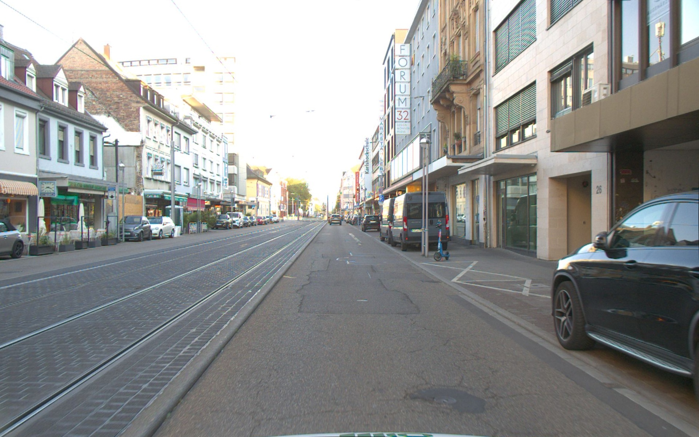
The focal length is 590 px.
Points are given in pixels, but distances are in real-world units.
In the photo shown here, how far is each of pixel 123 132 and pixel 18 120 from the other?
1963 cm

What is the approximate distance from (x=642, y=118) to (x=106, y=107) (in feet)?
156

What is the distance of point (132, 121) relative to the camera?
4985cm

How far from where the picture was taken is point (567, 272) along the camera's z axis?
695cm

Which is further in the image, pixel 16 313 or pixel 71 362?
pixel 16 313

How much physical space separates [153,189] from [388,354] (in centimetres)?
4964

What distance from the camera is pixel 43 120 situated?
32823 mm

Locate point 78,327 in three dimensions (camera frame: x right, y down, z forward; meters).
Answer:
(-3.58, 1.38, 7.61)

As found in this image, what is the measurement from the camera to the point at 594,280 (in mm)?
6243

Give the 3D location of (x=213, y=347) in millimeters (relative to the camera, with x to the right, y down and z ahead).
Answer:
(-1569, 1401, 6498)

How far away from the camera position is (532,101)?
21016 mm

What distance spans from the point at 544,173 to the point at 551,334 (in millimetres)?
12794

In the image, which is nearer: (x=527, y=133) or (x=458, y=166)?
(x=527, y=133)

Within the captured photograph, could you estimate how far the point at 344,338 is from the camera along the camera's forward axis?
7.37 metres

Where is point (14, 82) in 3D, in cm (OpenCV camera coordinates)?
(-1798, -666, 3099)

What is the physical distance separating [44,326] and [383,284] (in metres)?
7.46

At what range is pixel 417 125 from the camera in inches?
1897

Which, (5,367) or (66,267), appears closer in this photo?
(5,367)

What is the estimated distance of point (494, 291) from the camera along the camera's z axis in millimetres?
12026

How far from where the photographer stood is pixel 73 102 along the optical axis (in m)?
39.3

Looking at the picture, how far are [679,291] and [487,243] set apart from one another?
22.3 metres

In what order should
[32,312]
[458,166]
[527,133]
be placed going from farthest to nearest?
1. [458,166]
2. [527,133]
3. [32,312]

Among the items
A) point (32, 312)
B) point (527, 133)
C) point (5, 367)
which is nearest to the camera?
point (5, 367)
